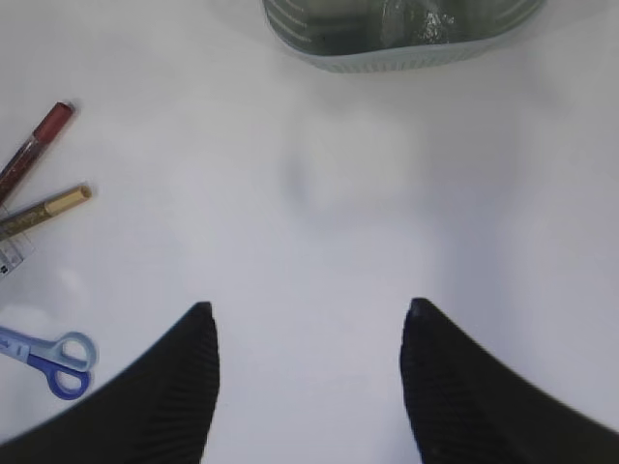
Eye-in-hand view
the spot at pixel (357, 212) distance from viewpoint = 34cm
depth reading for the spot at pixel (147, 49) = 36cm
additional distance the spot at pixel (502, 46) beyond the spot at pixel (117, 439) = 25cm
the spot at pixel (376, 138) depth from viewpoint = 33cm
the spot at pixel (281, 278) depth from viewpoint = 35cm
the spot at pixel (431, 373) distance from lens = 10cm
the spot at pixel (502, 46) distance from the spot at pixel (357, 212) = 15cm
